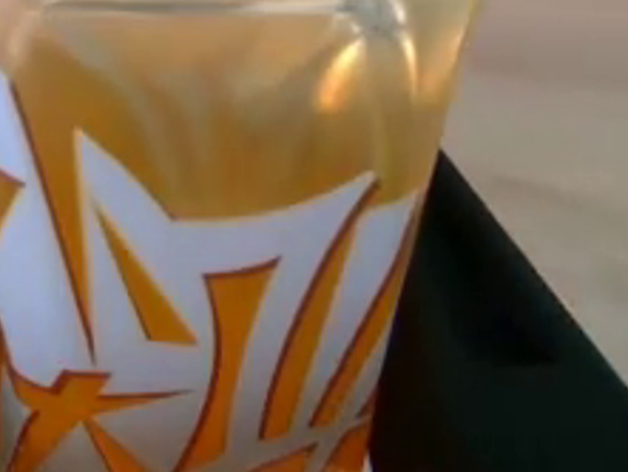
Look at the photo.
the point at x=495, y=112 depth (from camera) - 0.411 meters
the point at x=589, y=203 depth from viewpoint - 0.371 meters
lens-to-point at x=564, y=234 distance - 0.358 meters
